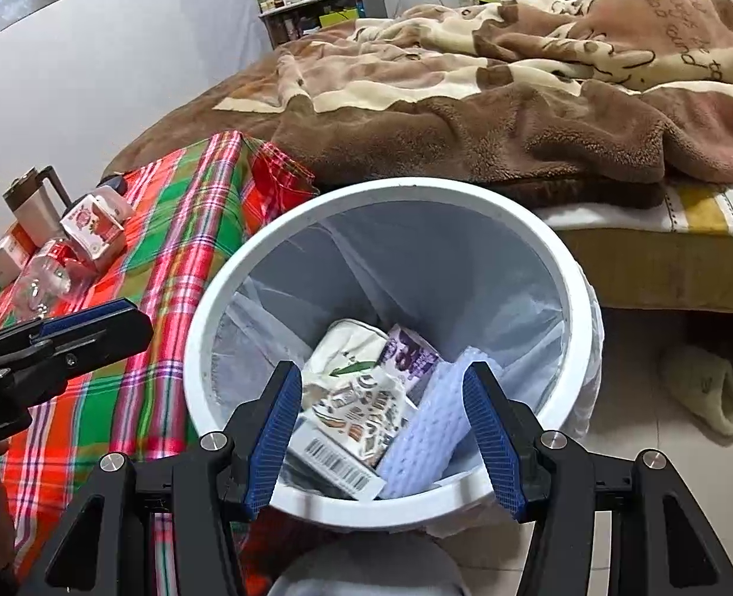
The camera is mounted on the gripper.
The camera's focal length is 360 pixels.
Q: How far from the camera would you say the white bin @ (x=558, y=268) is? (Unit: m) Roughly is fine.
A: 0.18 m
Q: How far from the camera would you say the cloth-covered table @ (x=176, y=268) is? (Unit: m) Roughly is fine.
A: 0.28 m
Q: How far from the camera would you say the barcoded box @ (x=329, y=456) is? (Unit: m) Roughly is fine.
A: 0.18 m
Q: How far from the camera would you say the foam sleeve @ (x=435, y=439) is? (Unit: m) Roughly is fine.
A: 0.20 m
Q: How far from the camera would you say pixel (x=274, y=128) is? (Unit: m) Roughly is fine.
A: 0.53 m
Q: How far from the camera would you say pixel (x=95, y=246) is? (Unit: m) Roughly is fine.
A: 0.30 m
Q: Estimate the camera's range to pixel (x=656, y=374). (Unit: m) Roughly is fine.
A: 0.57 m
